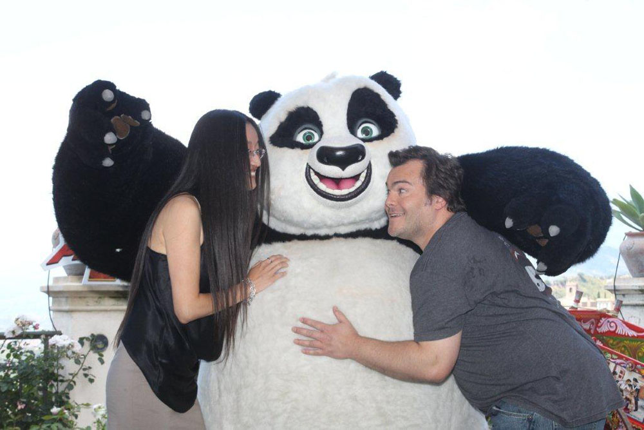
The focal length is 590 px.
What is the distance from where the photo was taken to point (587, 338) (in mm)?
1708

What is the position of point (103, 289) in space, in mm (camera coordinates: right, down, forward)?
(-1595, 540, 4320)

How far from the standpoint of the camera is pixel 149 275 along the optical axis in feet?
5.29

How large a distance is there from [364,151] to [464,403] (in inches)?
34.1

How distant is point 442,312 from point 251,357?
0.62 meters

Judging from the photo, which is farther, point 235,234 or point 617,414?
point 617,414

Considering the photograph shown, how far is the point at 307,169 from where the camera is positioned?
188 cm

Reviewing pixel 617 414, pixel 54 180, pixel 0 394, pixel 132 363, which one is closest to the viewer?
pixel 132 363

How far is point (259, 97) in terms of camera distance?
212cm

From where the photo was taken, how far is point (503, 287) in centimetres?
161

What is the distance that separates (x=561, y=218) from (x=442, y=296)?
415 mm

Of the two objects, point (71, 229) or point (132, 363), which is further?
point (71, 229)

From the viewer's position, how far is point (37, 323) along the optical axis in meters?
4.23

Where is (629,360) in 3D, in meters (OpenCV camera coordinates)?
(1.19, 0.56, 2.28)

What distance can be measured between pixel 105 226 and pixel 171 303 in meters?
0.55

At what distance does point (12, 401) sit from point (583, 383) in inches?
142

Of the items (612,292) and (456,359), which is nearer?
(456,359)

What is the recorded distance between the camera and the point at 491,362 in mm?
1613

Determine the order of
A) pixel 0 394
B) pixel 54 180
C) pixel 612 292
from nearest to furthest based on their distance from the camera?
pixel 54 180 < pixel 0 394 < pixel 612 292

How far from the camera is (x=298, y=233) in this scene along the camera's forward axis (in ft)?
6.46

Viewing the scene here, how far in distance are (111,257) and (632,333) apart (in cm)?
214

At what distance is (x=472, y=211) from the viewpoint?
6.21ft

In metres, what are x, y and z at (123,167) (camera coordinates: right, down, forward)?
(-0.60, -0.14, 1.79)
